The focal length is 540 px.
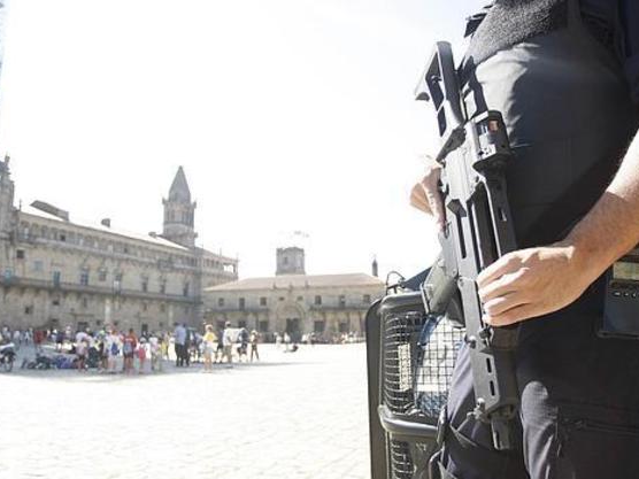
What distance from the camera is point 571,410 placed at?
1.15m

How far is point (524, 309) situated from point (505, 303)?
0.13 feet

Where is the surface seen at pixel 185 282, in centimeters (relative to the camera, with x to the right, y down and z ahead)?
(-1846, 586, 7393)

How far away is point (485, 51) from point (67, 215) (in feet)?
222

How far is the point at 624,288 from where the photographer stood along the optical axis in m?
1.19

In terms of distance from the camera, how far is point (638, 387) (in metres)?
1.16

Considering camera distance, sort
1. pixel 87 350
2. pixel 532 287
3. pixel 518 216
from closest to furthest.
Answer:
pixel 532 287 → pixel 518 216 → pixel 87 350

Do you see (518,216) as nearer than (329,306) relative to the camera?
Yes

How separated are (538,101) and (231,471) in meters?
4.57

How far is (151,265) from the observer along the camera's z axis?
68185 millimetres

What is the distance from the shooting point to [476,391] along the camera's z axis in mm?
1333

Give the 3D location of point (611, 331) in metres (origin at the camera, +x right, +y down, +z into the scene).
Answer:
(0.60, 0.19, 1.16)

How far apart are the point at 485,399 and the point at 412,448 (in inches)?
37.4

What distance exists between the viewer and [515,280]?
1.13 m

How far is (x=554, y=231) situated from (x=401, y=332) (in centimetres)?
114

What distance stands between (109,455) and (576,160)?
5.59 meters

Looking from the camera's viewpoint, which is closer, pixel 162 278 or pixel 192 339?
pixel 192 339

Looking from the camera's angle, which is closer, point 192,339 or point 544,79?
point 544,79

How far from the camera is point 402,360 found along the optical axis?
7.78 ft

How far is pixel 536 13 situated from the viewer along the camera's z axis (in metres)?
1.44

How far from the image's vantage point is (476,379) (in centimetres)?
133

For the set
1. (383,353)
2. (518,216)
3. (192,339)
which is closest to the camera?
(518,216)

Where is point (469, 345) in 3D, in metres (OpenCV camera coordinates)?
(0.37, 0.26, 1.38)
